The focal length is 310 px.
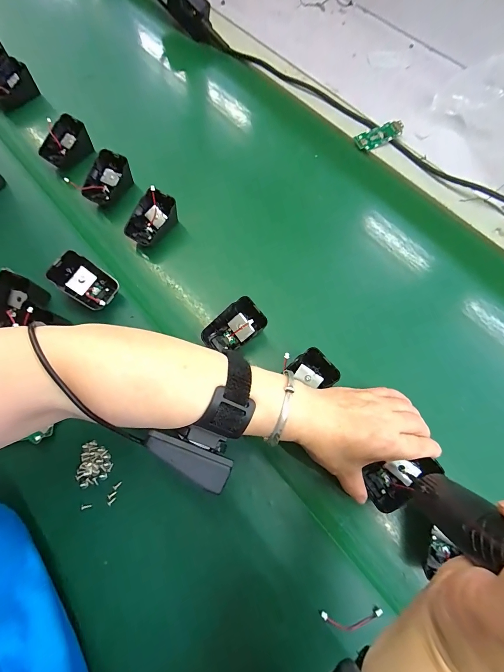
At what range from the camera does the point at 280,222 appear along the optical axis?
57.6 cm

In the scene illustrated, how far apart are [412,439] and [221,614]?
231 millimetres

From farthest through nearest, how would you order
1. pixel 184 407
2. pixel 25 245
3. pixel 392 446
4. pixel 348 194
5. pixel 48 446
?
pixel 348 194 → pixel 25 245 → pixel 48 446 → pixel 392 446 → pixel 184 407

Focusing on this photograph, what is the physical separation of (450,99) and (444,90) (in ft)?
0.085

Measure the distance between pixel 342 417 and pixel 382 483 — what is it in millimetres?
102

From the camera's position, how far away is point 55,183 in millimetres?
442

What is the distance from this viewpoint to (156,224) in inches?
15.43

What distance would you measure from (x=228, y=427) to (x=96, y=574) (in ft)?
0.680

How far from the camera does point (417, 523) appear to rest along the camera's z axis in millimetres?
293

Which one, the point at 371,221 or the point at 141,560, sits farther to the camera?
the point at 371,221

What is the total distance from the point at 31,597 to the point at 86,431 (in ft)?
0.434

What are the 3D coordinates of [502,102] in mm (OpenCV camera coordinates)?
(351, -328, 428)

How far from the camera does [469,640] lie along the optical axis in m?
0.142

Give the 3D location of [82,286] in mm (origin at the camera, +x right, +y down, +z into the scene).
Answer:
(-195, -57, 351)

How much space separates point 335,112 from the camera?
0.460 metres

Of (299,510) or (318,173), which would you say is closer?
(299,510)

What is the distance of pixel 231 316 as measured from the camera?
0.348m

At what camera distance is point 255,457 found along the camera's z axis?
12.14 inches

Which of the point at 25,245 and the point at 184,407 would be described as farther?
the point at 25,245

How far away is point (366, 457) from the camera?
25.0cm

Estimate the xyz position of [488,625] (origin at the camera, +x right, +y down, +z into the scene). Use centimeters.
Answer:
(10.2, 12.5, 13.2)

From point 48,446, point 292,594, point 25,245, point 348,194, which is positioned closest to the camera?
point 292,594

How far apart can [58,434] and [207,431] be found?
0.602 ft
